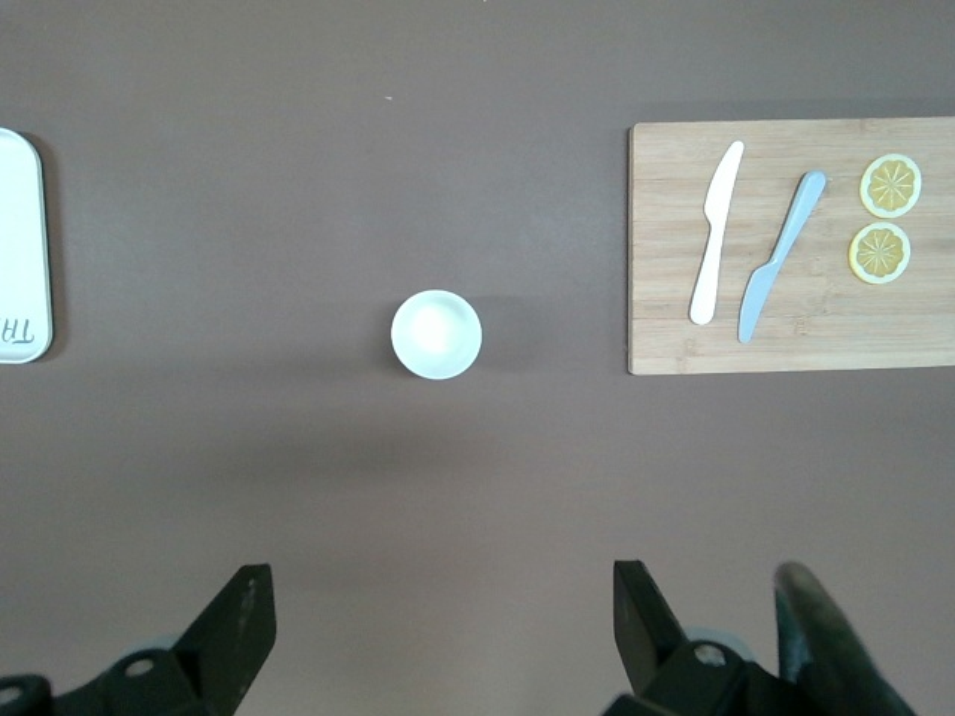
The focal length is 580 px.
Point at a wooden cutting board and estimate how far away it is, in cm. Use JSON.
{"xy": [664, 254], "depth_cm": 55.1}
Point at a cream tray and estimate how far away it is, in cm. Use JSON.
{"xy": [18, 254], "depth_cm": 55.2}
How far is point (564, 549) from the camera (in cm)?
60.3
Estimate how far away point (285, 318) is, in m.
0.57
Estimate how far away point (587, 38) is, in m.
0.54
